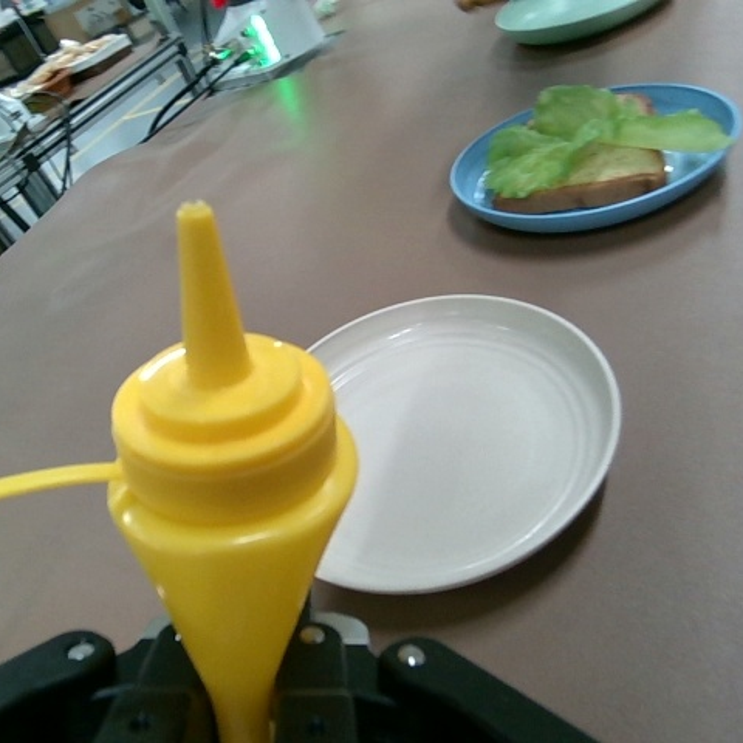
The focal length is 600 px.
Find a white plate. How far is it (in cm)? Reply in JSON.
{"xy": [479, 403], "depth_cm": 33.6}
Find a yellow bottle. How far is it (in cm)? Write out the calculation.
Pixel: (237, 455)
Opposite edges: (115, 440), (340, 514)
Size in the image = √((340 − 115)² + (514 − 440)²) = 237 px
Actual size ≈ 3.8 cm
Distance = focal length × actual size ÷ size in the image = 600 × 3.8 ÷ 237 = 9.6 cm
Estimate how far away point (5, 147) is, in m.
1.570
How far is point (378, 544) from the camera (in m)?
0.293
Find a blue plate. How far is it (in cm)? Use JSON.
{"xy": [688, 169], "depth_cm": 40.9}
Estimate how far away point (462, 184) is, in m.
0.494
